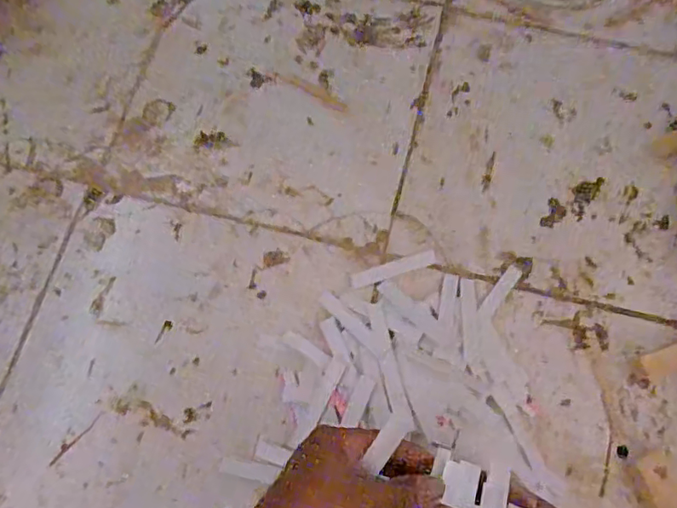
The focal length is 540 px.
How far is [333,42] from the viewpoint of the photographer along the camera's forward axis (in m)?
0.580

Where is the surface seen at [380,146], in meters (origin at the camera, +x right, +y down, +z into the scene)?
(0.042, -0.108, 0.543)

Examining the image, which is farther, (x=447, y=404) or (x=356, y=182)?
(x=356, y=182)

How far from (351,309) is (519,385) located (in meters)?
0.157

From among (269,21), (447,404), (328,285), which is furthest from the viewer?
(269,21)

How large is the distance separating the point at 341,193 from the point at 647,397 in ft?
1.068

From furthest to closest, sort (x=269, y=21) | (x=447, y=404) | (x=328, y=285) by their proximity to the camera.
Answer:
(x=269, y=21)
(x=328, y=285)
(x=447, y=404)

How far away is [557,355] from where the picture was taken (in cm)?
47.6

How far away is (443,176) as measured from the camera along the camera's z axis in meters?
0.530

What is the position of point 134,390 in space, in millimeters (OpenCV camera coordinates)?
(-176, 118, 469)

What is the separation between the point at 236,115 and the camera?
1.821ft

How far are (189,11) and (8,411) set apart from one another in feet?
1.440

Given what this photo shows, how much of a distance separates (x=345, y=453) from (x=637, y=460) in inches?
10.49

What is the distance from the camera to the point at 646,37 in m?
0.568

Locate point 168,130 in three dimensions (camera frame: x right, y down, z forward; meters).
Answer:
(-0.172, -0.124, 0.549)

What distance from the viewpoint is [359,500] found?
34.7 centimetres

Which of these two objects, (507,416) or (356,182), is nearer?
(507,416)

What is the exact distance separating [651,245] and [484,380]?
0.212 m

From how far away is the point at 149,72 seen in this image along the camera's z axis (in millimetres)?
576

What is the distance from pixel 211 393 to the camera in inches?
18.50

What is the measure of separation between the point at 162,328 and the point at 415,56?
0.372 meters

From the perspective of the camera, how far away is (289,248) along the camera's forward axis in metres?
0.507

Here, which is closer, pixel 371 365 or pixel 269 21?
pixel 371 365
